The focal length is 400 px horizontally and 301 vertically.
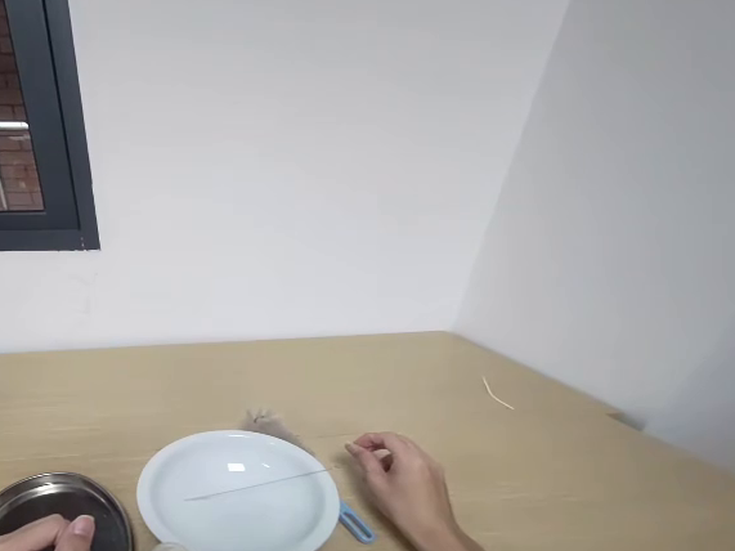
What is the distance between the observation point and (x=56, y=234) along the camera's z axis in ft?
2.121

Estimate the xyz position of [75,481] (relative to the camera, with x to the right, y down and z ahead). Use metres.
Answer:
(-0.299, 0.298, 0.324)

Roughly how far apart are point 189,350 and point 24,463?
364 millimetres

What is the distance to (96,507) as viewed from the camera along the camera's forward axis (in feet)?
1.148

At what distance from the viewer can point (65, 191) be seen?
0.640m

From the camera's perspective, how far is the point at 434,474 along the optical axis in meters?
0.411

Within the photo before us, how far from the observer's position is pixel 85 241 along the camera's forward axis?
2.183ft

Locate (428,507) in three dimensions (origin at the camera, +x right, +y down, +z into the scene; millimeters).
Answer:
(58, 277, 380)

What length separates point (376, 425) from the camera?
63.0 cm

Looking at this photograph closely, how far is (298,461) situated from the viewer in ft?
1.336

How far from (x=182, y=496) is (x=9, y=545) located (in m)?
0.205

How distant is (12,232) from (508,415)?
975 millimetres

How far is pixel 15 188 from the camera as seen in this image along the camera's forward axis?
1.119 m

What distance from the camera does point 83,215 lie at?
65.6cm

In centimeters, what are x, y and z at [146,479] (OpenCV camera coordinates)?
(-20.6, 27.3, 32.8)
